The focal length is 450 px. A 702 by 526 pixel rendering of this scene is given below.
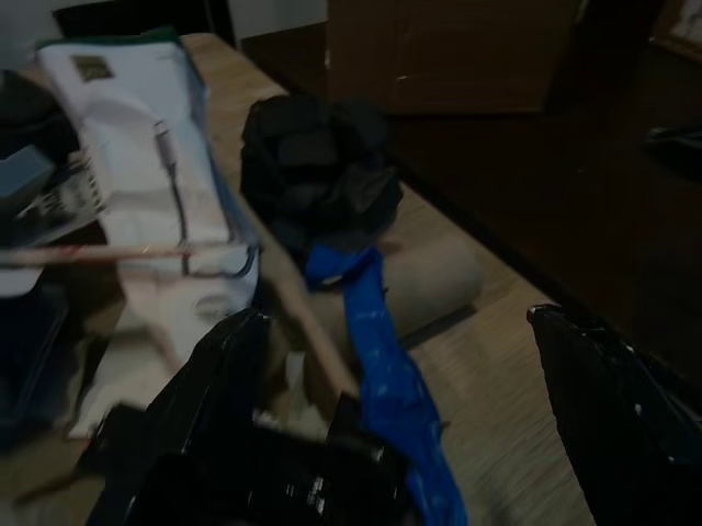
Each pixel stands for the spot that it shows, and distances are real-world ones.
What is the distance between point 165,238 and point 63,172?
0.107 meters

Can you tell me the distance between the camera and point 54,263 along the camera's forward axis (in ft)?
0.549

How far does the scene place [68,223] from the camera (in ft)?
0.653

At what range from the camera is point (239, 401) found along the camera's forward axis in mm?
84

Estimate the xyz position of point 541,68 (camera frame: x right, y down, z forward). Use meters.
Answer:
(0.164, -0.172, 0.397)

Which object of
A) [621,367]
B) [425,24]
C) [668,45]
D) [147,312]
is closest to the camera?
[621,367]

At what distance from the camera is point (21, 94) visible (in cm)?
23.8

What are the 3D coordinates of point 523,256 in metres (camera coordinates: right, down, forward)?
(0.109, -0.001, 0.291)

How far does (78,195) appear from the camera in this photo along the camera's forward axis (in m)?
0.220

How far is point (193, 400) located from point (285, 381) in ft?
0.352

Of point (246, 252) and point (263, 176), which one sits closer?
point (246, 252)

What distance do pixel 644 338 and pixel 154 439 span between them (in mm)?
261

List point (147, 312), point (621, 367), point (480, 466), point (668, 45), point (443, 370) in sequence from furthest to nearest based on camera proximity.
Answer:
1. point (668, 45)
2. point (443, 370)
3. point (480, 466)
4. point (147, 312)
5. point (621, 367)

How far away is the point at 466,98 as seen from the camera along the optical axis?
0.411m

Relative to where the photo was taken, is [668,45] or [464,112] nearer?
[464,112]

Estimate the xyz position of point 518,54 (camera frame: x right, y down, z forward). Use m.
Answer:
(0.139, -0.180, 0.387)

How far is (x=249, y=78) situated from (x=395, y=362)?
382 mm

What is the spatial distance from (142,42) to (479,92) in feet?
0.975

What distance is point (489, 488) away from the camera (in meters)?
0.173

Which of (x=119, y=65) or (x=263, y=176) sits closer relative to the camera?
(x=119, y=65)

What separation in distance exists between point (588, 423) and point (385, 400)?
0.240ft

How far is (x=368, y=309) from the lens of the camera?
176mm

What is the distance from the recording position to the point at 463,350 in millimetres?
220
